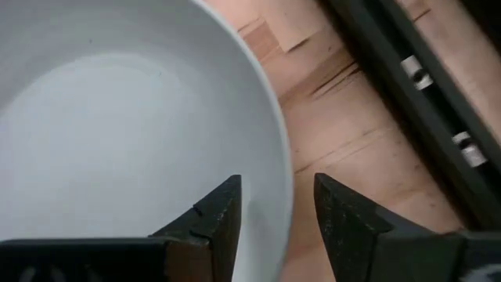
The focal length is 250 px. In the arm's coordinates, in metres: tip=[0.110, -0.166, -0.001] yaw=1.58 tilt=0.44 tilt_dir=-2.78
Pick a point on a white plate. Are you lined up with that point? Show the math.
White plate: at (139, 110)
Spot straight below the gripper: (279, 184)
Offset right in the image ≈ -0.075 m
Offset up in the image ≈ 0.037 m
Image right, in the arm's axes = (cos(yaw), sin(yaw)) = (cos(1.58), sin(1.58)) = (-0.009, 1.000)
Image up, in the arm's axes = (-sin(yaw), cos(yaw)) = (-1.000, -0.009)
Move = offset right × image right + offset up × image up = -0.075 × (-0.009, 1.000) + 0.037 × (-1.000, -0.009) = (-0.036, -0.075) m
Target = tip + move = (0.110, -0.166) + (-0.036, -0.075) = (0.074, -0.241) m
Distance to move = √((-0.036)² + (-0.075)²) = 0.083 m
Lined up (within 0.02 m)? 0.083 ≥ 0.02, so no
